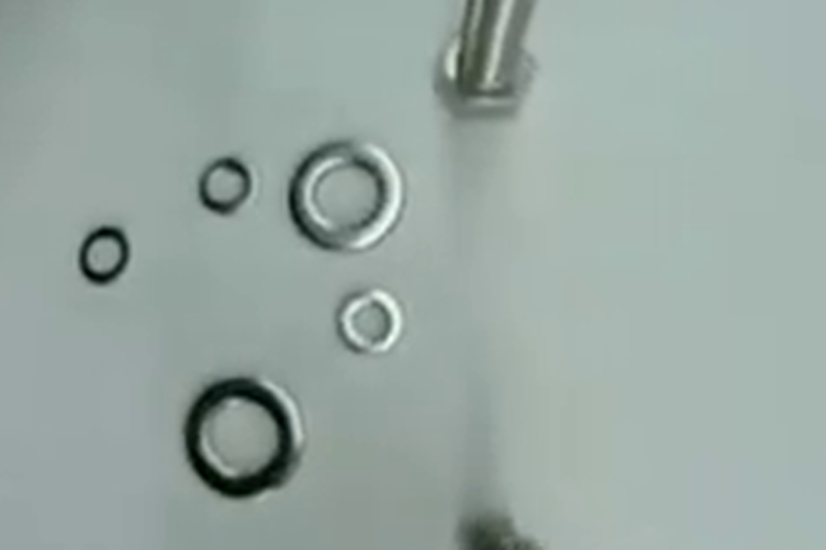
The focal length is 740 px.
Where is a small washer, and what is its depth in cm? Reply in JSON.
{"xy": [330, 159], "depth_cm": 23.4}
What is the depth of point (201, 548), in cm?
20.0
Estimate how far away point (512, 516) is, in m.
0.211
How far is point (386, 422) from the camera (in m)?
0.215
